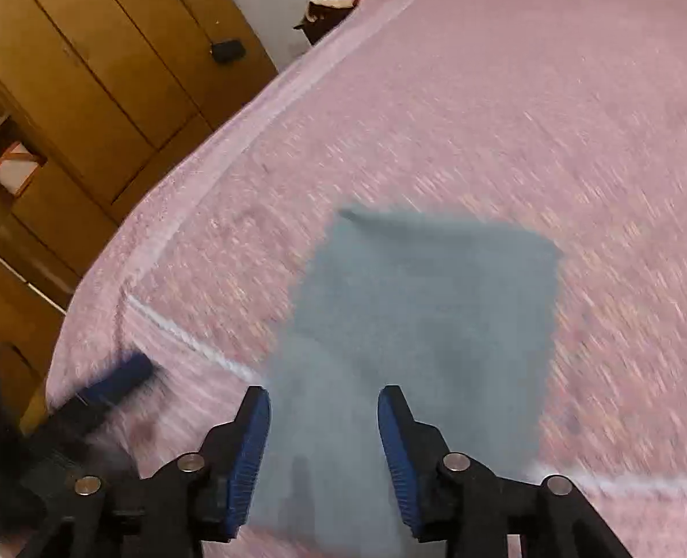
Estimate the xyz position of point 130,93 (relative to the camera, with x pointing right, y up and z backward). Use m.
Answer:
(-1.231, 1.134, -1.628)

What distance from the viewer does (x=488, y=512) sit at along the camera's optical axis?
0.195ft

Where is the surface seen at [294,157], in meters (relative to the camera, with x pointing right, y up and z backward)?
(-0.054, 0.138, -0.386)

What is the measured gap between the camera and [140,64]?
5.285 ft

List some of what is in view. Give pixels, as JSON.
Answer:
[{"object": "pink bedspread", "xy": [526, 108]}, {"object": "folded grey-blue pants", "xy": [428, 321]}]

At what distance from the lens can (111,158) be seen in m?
1.653

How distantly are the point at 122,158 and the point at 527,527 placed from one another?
2.254 m

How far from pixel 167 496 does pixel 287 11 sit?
2.764 m

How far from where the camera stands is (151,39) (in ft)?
5.286

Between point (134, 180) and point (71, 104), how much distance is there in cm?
64.6

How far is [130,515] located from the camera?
5.7 cm

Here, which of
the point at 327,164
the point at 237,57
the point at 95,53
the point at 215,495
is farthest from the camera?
the point at 237,57

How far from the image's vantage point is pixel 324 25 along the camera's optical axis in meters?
1.598

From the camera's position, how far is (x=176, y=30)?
1.729 metres

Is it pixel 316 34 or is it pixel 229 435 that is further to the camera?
pixel 316 34

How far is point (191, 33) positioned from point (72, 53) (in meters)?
0.844

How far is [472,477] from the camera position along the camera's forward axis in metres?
0.071
